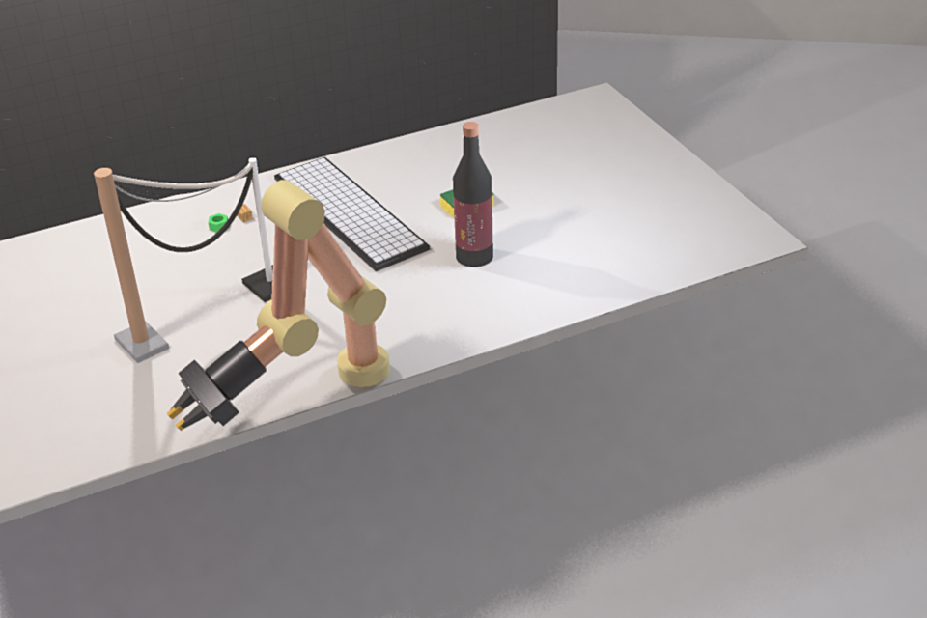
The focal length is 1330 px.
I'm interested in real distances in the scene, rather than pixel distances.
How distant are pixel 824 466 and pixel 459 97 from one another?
1.288m

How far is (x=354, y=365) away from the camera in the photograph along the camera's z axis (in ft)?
7.767

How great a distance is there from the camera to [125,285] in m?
2.389

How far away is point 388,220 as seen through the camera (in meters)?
2.769

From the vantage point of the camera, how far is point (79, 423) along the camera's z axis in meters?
2.320

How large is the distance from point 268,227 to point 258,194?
1.000 ft

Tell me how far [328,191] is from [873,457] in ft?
4.581

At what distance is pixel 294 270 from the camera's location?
212.7 centimetres

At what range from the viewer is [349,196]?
2.845 metres

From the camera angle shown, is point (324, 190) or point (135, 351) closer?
point (135, 351)

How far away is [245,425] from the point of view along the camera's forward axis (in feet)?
7.556

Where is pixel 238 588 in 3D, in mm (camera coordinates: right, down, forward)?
(-480, 595, 2836)

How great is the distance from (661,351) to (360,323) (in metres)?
1.330

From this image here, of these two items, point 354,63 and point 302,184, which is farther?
point 354,63

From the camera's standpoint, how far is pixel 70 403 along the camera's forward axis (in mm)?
2364

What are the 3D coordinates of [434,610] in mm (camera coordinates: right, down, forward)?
(-61, 628, 2772)

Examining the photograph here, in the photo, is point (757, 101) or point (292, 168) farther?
point (757, 101)
